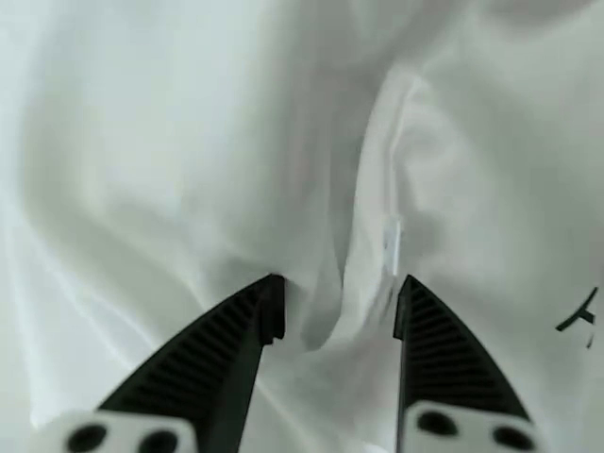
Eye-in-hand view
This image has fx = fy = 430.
Prompt: Where along the depth axis is the white shirt at [189, 170], counting from the camera? A rough figure will do. Say it as you would aloud.
Response: Fourteen centimetres

Prompt: From where this photo was taken, how far away is the point at [575, 215]? A rough figure will do. Say it as you would aloud.
Response: Fourteen centimetres

Prompt: Estimate the distance between the camera and the point at [105, 147]. A rough figure will do. Say it as you would aloud.
Response: Fourteen centimetres

Prompt: distance from camera to the point at [485, 243]? A rough figure will do. Say it as you would aloud.
Response: Fourteen centimetres

Prompt: Which is further off, the point at [35, 205] or the point at [179, 407]?
Response: The point at [35, 205]

